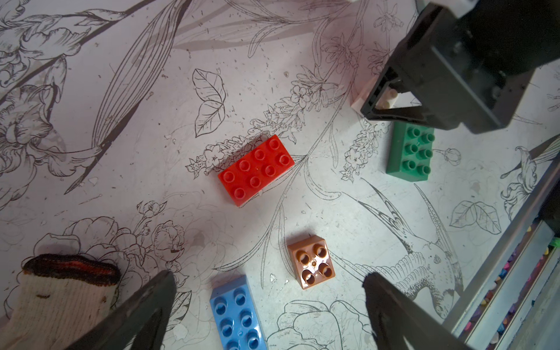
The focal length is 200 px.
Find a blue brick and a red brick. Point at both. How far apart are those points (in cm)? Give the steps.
Blue brick: at (236, 315), depth: about 15.7 cm
Red brick: at (256, 170), depth: about 17.3 cm
Offset in the image plane: about 11.0 cm
Depth offset = 17.3 - 15.7 = 1.6 cm
Straight-line distance = sqrt(offset in the image plane^2 + depth offset^2) = sqrt(11.0^2 + 1.6^2) = 11.1 cm
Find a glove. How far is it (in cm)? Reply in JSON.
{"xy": [58, 299], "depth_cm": 15.1}
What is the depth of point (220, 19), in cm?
20.8
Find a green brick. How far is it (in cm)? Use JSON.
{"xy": [410, 152], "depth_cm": 19.4}
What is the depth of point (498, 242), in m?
0.219
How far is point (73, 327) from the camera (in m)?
0.151
